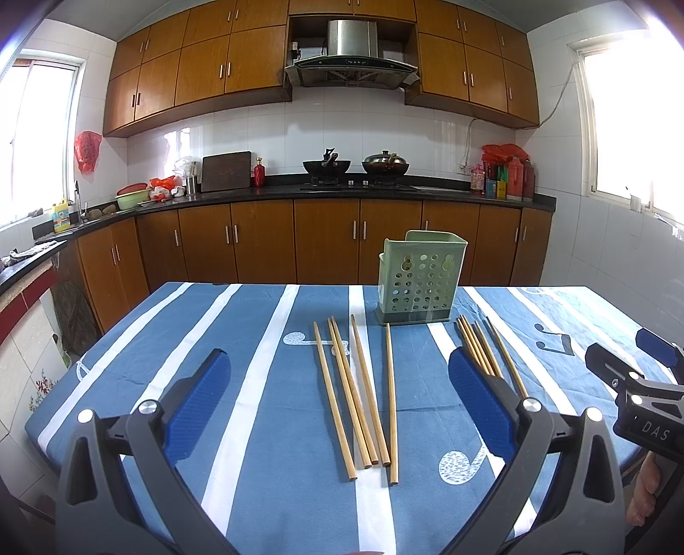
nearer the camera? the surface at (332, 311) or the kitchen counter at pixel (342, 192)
The surface at (332, 311).
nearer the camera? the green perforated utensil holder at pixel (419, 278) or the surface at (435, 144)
The green perforated utensil holder at pixel (419, 278).
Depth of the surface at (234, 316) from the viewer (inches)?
17.3 inches.
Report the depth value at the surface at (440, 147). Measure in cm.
186.1 centimeters.
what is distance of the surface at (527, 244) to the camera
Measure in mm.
1603 millimeters.
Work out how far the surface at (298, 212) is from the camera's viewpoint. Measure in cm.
145.7 centimeters.
